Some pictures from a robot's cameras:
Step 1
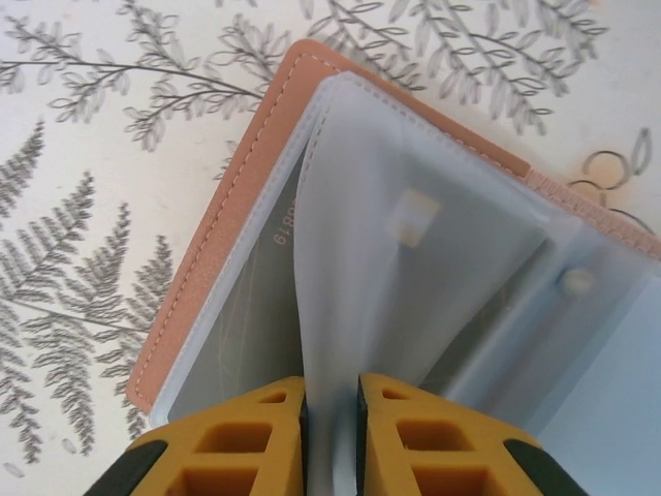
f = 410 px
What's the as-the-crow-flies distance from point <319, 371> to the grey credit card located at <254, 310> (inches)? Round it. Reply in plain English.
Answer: That's roughly 1 inch.
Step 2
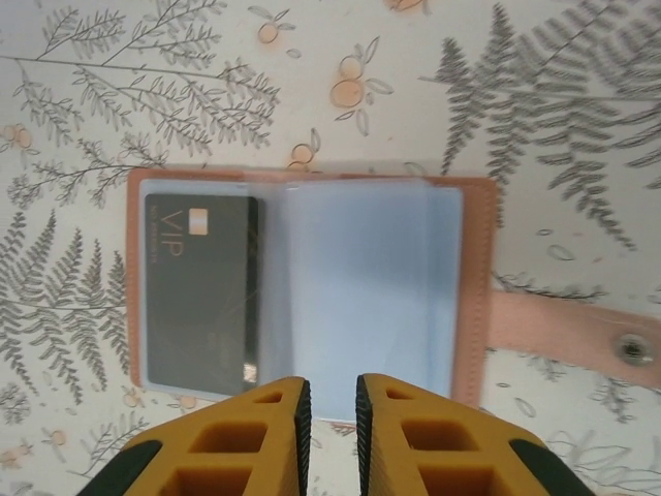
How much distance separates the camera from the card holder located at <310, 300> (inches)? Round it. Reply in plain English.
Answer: Approximately 7 inches.
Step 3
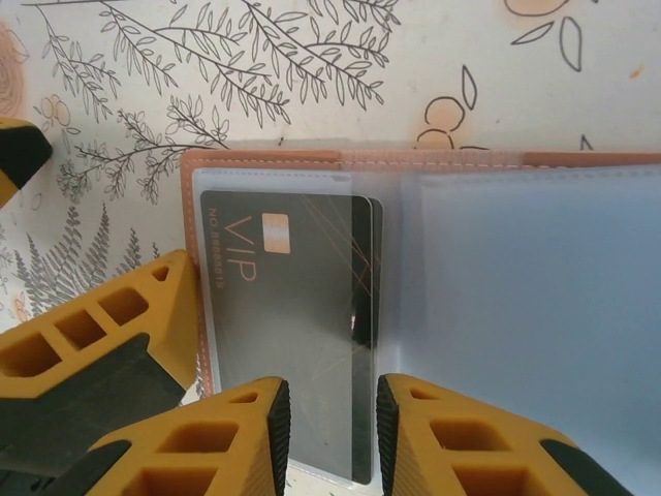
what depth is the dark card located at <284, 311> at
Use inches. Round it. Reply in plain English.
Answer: Roughly 5 inches from the viewpoint.
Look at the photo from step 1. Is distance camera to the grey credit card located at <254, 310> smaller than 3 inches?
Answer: No
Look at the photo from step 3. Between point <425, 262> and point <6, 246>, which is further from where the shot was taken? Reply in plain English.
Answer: Point <6, 246>, by depth.
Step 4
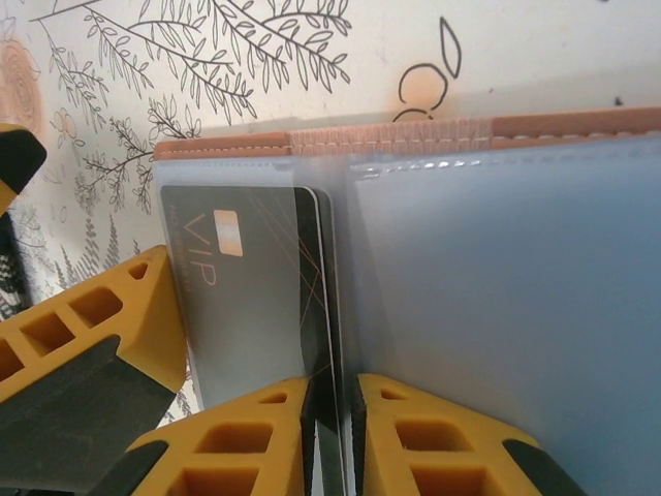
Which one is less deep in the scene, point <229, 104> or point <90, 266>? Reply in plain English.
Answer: Point <229, 104> is nearer the lens.
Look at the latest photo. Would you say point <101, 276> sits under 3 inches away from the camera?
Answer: No
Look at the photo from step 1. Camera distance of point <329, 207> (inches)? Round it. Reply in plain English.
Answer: I'd say 3 inches.
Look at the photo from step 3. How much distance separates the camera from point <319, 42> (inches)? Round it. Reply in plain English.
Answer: Estimated at 4 inches.
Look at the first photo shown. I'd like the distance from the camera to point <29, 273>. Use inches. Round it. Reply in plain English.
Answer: 4 inches.
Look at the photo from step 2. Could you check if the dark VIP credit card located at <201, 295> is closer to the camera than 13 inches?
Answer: Yes
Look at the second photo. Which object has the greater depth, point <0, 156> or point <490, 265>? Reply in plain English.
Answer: Looks like point <0, 156>.
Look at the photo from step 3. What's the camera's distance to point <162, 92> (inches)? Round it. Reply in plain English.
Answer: About 5 inches.
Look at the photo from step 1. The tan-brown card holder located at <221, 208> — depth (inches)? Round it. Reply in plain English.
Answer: It's about 4 inches away.
